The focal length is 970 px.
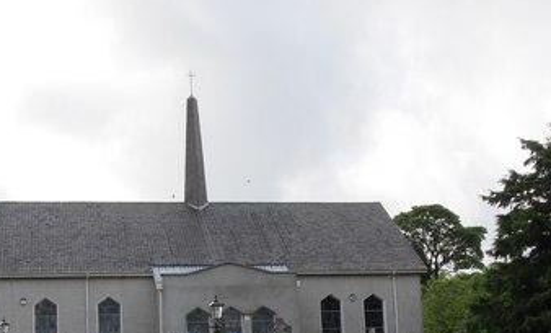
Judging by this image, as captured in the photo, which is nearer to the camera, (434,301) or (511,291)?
(511,291)

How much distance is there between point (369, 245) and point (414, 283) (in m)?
3.50

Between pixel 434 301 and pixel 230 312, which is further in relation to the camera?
pixel 434 301

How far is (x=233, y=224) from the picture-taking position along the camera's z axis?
5830cm

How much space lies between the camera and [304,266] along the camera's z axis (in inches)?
2188

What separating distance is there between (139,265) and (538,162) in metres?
22.8

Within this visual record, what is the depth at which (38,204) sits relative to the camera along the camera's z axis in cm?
5641

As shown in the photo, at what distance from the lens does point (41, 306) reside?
50.8m

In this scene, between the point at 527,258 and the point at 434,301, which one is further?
the point at 434,301

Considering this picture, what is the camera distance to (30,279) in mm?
50685

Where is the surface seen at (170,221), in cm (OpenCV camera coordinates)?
(-628, 326, 5733)

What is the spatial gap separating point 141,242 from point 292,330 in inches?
401

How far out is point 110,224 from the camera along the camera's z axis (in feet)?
183

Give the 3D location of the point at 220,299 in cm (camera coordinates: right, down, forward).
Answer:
(-291, 707, 5113)

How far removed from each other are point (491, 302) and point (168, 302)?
18.6 m

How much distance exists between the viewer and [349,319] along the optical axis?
5549 centimetres

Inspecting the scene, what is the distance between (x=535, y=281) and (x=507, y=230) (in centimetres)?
311

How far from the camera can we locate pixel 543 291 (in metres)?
52.4

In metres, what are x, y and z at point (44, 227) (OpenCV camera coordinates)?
(-13.18, 3.49, 54.44)

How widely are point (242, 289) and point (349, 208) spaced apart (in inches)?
520

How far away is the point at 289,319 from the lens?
5191 cm
